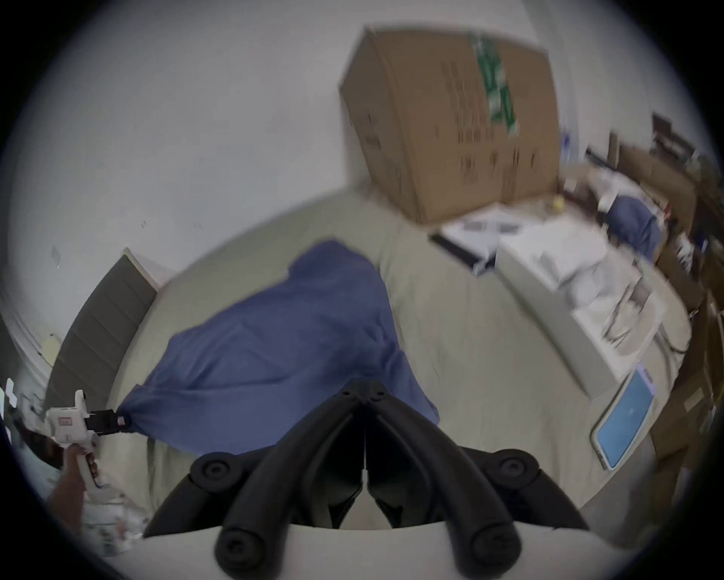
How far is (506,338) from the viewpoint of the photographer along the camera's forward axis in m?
0.244

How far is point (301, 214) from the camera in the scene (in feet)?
2.641

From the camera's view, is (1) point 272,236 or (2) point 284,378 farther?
(1) point 272,236

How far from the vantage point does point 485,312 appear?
11.11 inches

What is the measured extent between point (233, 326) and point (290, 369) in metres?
0.225

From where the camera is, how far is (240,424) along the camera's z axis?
10.31 inches

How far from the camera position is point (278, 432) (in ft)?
0.801

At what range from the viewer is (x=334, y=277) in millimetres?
427

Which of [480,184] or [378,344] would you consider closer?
[378,344]

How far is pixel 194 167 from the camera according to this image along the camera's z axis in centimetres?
69.8

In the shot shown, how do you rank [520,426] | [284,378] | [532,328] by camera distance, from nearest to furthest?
1. [520,426]
2. [532,328]
3. [284,378]

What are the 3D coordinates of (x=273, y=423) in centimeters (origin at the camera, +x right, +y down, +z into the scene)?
(-12.7, 19.2, 25.5)

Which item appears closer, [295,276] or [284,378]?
[284,378]

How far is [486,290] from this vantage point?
30.9cm

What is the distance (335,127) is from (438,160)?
0.649 metres

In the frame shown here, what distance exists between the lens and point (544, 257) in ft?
0.726

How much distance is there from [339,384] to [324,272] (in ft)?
0.823

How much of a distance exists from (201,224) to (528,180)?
4.571 feet

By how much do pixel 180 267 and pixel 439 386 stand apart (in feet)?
4.715

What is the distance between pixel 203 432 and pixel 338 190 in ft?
3.175

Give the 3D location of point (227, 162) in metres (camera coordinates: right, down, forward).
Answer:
(-0.616, -0.584, 0.746)

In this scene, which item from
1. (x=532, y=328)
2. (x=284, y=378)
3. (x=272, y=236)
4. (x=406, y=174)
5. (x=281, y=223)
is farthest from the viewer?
(x=281, y=223)

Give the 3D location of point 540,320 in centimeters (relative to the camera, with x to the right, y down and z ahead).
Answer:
(25.7, 4.3, 23.6)
